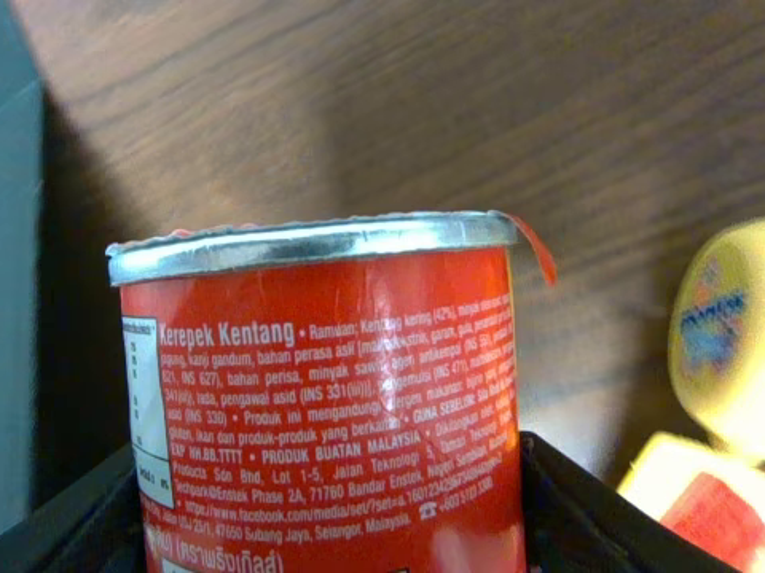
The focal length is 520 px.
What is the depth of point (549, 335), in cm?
16.5
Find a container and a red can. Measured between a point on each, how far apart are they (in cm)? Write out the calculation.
Container: at (757, 320), depth ≈ 10.6 cm
Red can: at (319, 335), depth ≈ 6.2 cm
Gap across the image ≈ 9.0 cm
Depth gap = 10.6 - 6.2 = 4.4 cm
Total distance = √(gap across the image² + depth gap²) = √(9.0² + 4.4²) = 10.0 cm
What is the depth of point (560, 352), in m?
0.164
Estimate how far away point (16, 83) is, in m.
0.217
